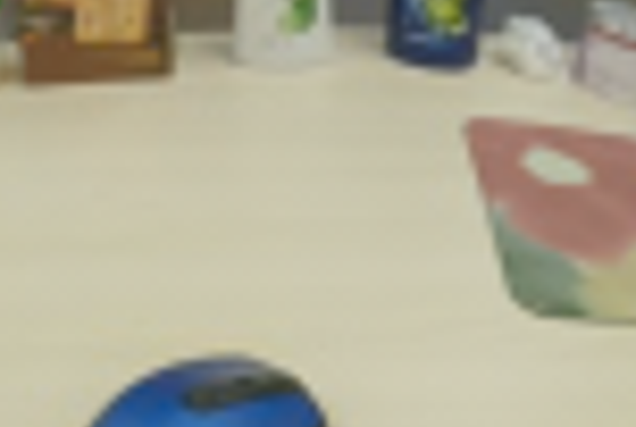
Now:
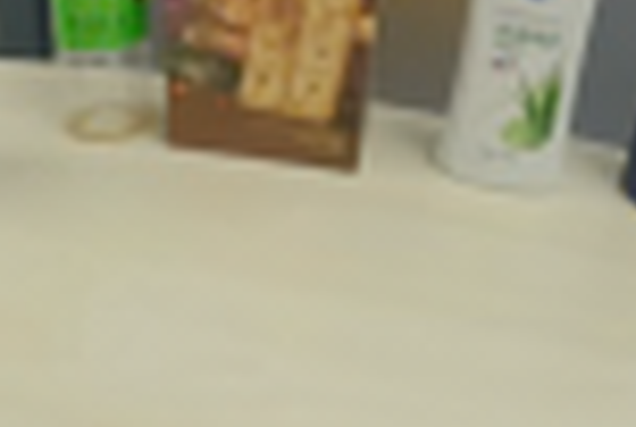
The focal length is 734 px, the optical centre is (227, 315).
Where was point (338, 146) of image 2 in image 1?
[155, 58]
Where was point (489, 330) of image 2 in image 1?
[285, 149]
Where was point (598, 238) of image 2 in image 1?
[367, 86]
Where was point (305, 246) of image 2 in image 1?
[141, 126]
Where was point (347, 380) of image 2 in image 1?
[185, 190]
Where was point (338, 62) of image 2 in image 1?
out of view
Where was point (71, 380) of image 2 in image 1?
out of view
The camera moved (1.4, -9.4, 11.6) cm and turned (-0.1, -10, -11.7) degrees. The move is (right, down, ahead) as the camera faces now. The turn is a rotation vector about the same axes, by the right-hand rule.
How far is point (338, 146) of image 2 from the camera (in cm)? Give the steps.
Match in image 1: (155, 58)
Lens distortion: too large to triangulate
Estimated depth ≈ 41.3 cm
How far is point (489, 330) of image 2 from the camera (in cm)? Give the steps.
Match in image 1: (285, 149)
Lens distortion: too large to triangulate
Estimated depth ≈ 32.1 cm
